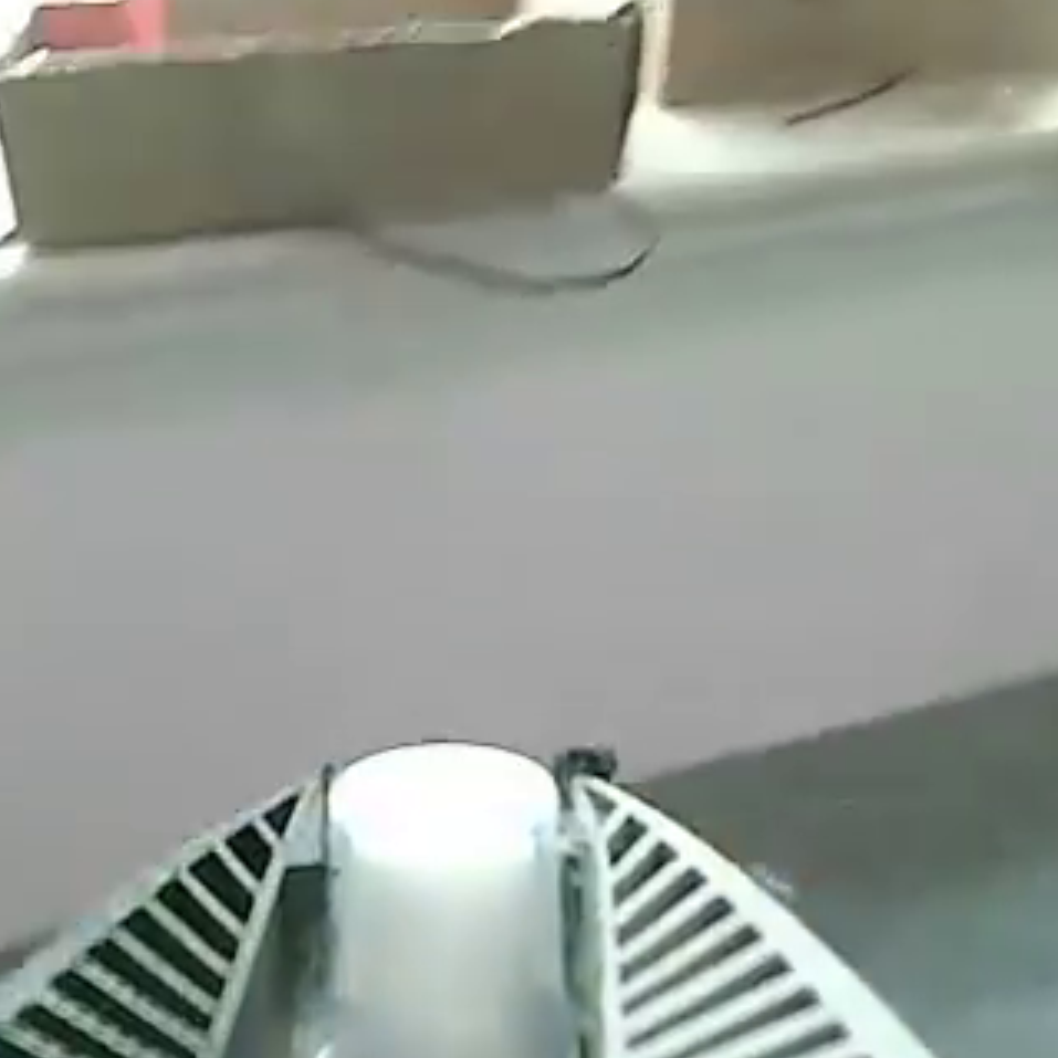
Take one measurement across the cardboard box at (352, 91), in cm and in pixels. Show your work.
True size ≈ 17.6 cm
Opposite edges: (3, 137), (637, 55)
Size in pixels = √((637 - 3)² + (137 - 55)²) = 639 px
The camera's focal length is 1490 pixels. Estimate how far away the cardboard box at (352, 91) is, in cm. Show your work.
Distance = focal length · true size / size in pixels = 1490 · 17.6 / 639 = 41.0 cm
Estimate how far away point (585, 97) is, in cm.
42.3
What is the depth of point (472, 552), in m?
0.563
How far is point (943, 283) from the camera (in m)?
0.562
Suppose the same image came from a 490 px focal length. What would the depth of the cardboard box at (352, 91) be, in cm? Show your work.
Distance = focal length · true size / size in pixels = 490 · 17.6 / 639 = 13.5 cm
